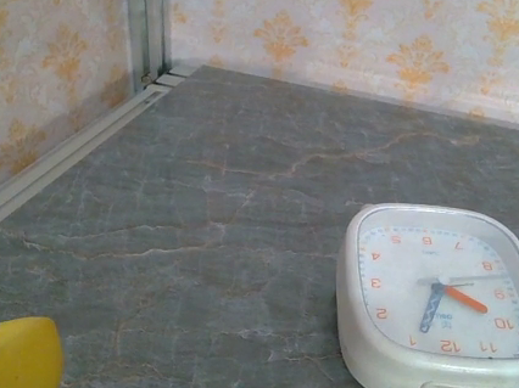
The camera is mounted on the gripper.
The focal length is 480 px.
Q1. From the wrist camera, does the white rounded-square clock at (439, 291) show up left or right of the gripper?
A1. Easy: right.

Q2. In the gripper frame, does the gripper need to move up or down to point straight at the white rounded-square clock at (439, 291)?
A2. Move the gripper down.

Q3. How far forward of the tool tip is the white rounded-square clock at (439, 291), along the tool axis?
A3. 11 centimeters from the fingertips.

